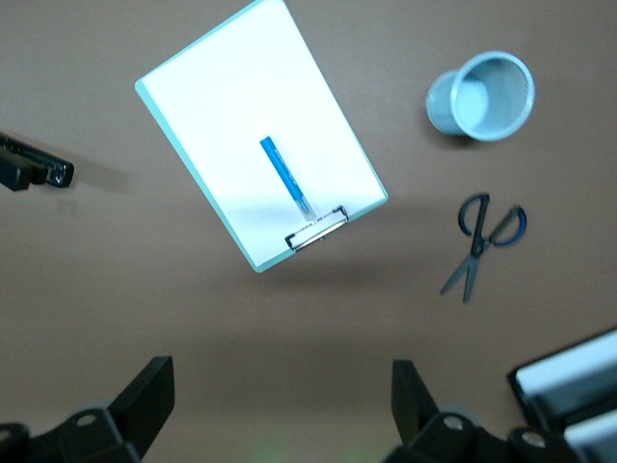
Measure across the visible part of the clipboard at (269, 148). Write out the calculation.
Physical span ≈ 30.8 cm
Edge pixels: (204, 36), (322, 238)
Span in the image = √((322 - 204)² + (238 - 36)²) = 234 px
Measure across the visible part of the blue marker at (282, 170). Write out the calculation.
Physical span ≈ 12.7 cm
Edge pixels: (264, 139), (312, 220)
Span in the image = √((312 - 264)² + (220 - 139)²) = 94 px
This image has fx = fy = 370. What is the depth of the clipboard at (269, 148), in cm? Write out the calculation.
Distance = focal length × physical span / span in the image = 370 × 30.8 / 234 = 48.7 cm
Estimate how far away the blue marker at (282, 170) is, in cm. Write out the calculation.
Distance = focal length × physical span / span in the image = 370 × 12.7 / 94 = 50.0 cm
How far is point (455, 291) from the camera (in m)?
0.55
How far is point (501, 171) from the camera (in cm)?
51.2
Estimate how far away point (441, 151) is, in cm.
50.7
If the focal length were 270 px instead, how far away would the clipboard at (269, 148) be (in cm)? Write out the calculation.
Distance = focal length × physical span / span in the image = 270 × 30.8 / 234 = 35.5 cm
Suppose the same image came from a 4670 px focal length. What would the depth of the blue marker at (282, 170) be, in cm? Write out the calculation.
Distance = focal length × physical span / span in the image = 4670 × 12.7 / 94 = 630.9 cm
